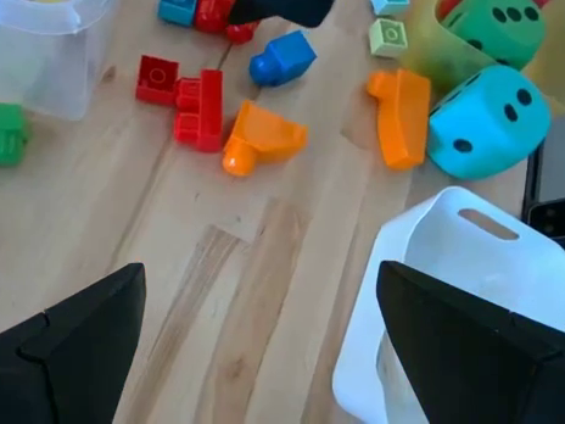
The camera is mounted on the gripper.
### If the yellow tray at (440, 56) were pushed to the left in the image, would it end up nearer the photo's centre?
Yes.

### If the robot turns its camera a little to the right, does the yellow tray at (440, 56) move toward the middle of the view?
Yes.

